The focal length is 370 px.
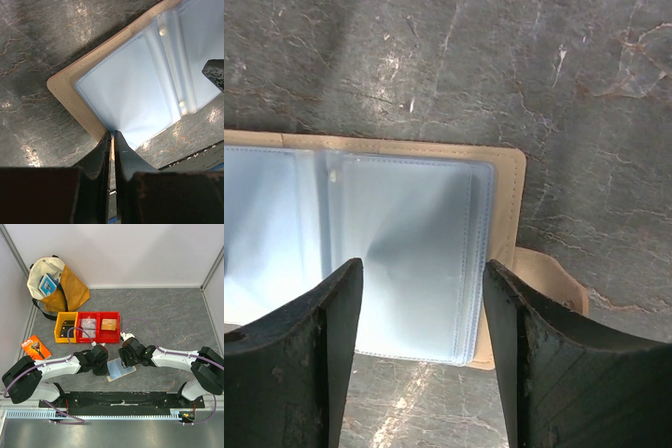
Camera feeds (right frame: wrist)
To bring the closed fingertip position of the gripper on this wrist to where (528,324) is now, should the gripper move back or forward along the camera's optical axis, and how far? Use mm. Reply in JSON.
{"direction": "back", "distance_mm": 62}

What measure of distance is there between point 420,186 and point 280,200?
6.5 centimetres

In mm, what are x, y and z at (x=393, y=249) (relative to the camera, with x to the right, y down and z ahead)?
(-24, 11, 162)

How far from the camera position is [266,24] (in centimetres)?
14.3

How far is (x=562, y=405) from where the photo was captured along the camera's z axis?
6.7 centimetres

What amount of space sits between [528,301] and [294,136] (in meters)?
0.120

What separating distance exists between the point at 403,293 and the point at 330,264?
0.037 meters

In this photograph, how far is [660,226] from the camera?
0.485 feet

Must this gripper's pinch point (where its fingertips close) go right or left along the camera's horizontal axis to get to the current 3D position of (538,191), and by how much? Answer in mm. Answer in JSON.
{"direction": "right", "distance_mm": 47}

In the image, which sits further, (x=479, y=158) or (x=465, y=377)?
(x=465, y=377)

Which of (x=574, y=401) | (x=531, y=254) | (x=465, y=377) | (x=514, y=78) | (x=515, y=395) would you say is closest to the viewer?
(x=574, y=401)

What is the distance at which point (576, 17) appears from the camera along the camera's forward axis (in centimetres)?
12.9

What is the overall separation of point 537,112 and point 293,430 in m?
0.127

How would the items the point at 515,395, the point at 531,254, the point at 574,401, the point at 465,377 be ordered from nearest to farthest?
the point at 574,401, the point at 515,395, the point at 531,254, the point at 465,377

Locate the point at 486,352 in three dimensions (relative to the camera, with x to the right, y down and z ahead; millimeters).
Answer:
(18, 61, 175)

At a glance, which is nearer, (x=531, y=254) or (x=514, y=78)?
(x=514, y=78)

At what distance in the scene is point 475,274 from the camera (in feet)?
0.531

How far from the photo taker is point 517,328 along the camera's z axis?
9.5 centimetres

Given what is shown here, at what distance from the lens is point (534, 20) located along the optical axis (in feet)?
0.429

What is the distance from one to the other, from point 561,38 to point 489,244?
0.082 metres

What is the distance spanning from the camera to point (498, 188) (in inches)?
5.93

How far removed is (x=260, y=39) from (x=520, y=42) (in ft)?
0.342

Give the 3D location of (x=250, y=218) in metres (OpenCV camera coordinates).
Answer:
(-0.092, -0.003, 0.165)

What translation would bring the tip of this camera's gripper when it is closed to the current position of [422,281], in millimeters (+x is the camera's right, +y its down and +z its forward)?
(0, 8, 16)

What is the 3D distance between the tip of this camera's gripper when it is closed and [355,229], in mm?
37

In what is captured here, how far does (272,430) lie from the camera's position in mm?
64

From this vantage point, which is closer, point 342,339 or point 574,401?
point 574,401
